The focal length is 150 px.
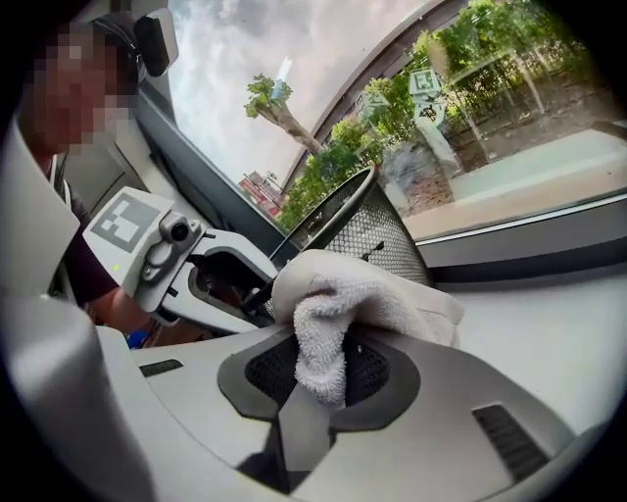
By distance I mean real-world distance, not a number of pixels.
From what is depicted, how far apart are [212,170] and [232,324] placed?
0.751 m

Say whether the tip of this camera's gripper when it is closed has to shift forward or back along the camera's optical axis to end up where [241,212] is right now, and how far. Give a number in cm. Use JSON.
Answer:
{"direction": "forward", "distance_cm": 51.7}

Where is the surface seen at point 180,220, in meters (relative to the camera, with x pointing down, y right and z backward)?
(-0.028, -0.130, -0.112)

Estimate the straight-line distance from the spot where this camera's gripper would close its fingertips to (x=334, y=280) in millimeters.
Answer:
45

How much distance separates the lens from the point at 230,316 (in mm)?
108

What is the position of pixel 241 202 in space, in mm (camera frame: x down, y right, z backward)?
(-214, -340, -615)

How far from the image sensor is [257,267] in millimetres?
145

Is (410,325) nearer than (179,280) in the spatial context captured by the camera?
Yes

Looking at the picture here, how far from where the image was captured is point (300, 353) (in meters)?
0.086

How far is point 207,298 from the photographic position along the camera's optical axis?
111 mm

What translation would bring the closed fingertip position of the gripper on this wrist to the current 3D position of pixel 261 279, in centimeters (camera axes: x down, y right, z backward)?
(-2.2, -5.0, -3.9)

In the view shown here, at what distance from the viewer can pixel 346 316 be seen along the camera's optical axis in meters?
0.084

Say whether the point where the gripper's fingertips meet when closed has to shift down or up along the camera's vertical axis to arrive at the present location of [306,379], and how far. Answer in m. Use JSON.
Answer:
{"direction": "down", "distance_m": 0.033}

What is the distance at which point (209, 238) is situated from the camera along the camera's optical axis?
0.450 feet

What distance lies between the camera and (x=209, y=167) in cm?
55.1

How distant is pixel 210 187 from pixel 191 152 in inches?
8.53

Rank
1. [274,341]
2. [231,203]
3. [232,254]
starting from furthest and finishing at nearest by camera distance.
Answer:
[231,203]
[232,254]
[274,341]

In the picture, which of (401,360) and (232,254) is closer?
(401,360)

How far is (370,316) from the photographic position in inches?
3.29

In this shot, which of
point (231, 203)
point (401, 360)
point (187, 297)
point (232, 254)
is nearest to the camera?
point (401, 360)

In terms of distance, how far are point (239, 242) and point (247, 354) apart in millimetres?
123

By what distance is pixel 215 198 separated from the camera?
583mm

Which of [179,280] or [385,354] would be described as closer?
[385,354]

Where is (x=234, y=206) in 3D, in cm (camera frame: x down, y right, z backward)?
(-19.7, -37.3, -61.2)

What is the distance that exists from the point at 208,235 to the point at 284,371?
14.8 cm

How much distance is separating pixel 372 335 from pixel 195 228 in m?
0.180
